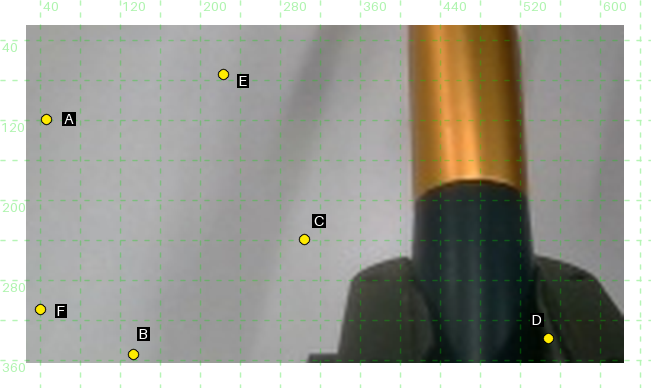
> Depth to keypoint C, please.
Its depth is about 16.5 cm.
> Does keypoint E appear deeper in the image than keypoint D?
Yep.
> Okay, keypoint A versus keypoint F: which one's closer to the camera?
Should be keypoint F.
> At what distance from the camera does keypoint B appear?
Its depth is about 14.9 cm.
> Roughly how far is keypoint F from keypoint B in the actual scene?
It's about 2.2 cm.
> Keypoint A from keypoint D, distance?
I get 13.9 cm.
